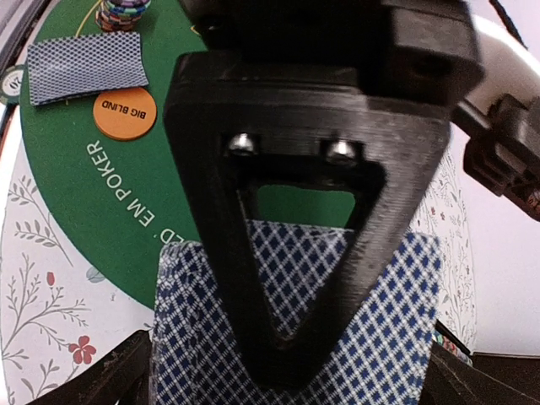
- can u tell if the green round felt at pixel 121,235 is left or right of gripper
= left
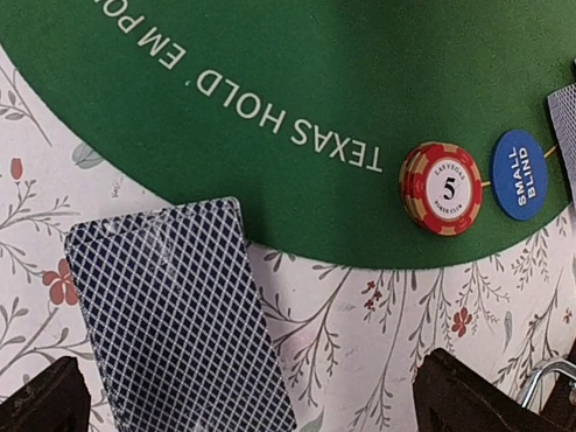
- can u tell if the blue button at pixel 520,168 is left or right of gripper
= right
